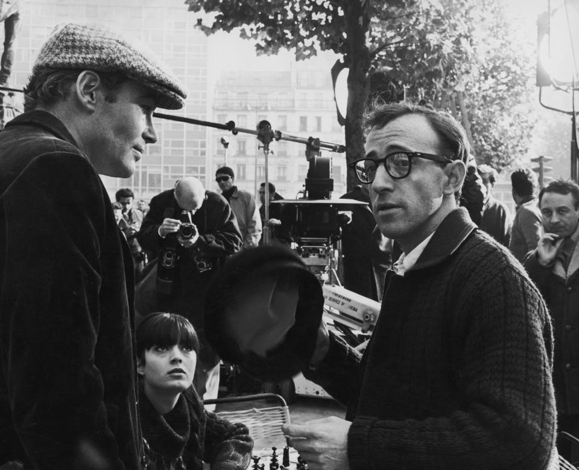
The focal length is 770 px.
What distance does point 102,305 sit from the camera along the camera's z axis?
1.65 meters

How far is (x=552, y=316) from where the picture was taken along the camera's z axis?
13.9 feet

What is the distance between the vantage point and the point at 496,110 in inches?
1094

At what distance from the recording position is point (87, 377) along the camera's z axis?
1.51 meters

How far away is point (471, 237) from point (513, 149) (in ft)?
95.8

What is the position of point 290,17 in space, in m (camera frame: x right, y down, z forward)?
(0.02, -3.64, 12.98)

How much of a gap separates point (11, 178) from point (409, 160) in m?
0.96

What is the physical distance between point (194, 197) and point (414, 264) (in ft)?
12.7

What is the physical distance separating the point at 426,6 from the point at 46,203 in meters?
12.4

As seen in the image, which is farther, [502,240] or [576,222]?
[502,240]

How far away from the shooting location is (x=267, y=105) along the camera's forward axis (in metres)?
64.0

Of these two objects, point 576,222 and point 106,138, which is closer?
point 106,138

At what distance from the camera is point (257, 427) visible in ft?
12.6

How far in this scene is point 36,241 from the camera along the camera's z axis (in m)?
1.49

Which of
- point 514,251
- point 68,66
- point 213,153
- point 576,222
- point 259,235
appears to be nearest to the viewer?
point 68,66

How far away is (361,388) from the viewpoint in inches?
75.2

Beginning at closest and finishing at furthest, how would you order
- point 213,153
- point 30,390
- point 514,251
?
point 30,390 → point 514,251 → point 213,153

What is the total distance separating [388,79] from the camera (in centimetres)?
1319

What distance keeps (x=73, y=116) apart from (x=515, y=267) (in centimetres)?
105

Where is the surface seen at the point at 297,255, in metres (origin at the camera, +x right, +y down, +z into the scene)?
(0.02, 0.05, 1.88)

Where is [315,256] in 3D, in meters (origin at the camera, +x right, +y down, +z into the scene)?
(0.21, 0.17, 6.31)

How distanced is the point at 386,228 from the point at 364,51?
10.9m

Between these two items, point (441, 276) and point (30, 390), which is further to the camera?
point (441, 276)
